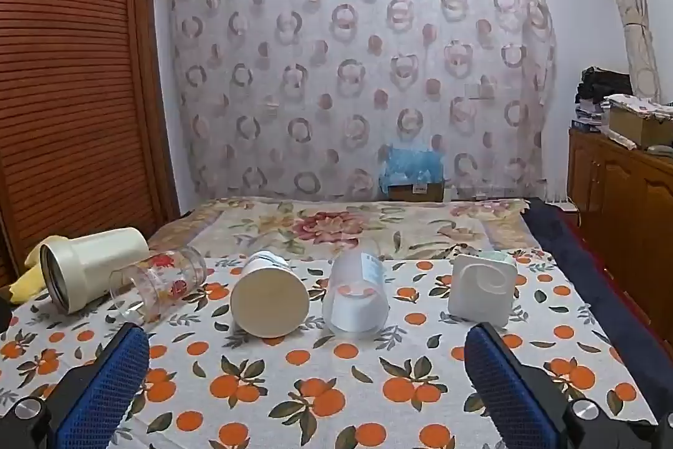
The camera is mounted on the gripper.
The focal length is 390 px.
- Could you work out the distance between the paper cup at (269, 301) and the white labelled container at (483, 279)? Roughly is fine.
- Roughly 196 mm.
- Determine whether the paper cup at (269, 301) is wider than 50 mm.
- yep
